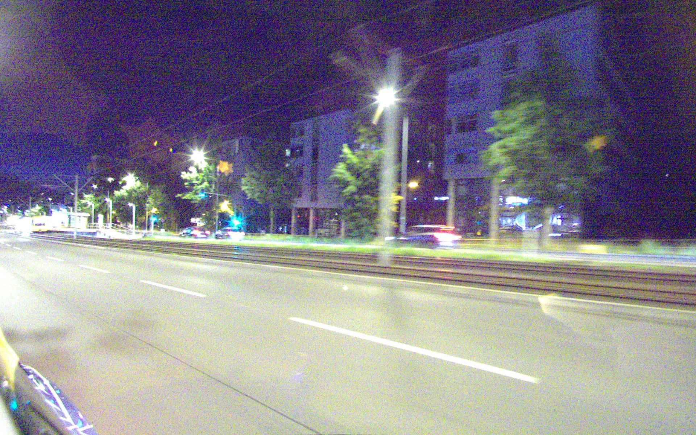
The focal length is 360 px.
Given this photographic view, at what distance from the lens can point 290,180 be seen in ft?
151

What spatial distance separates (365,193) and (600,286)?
28.5 metres

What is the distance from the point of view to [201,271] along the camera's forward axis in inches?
430

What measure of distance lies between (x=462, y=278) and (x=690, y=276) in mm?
5808

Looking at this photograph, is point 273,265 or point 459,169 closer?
point 273,265

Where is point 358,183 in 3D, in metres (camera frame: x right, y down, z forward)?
(1.44, -2.87, 33.07)

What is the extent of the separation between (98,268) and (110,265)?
1.05 metres

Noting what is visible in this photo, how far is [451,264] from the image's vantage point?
38.7ft

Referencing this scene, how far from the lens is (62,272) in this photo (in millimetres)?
11292

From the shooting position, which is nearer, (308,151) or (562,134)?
(562,134)

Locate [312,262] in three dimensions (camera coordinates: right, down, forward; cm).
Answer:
(-111, 165, 1318)

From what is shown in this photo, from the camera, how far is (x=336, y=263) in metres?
12.4

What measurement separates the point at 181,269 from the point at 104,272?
7.11ft

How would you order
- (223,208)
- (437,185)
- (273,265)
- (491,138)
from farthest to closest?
(437,185) > (223,208) > (491,138) > (273,265)

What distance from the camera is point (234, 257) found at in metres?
16.6

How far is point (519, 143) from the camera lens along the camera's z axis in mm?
21061

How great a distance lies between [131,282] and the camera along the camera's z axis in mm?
9140

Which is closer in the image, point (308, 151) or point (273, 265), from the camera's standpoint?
point (273, 265)

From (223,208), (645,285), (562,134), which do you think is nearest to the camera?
(645,285)

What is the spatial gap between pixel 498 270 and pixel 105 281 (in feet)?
35.7

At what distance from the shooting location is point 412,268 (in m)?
11.6

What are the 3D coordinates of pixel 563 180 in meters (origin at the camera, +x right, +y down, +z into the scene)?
(13.48, -2.10, 22.09)

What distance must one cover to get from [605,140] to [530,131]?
441 cm
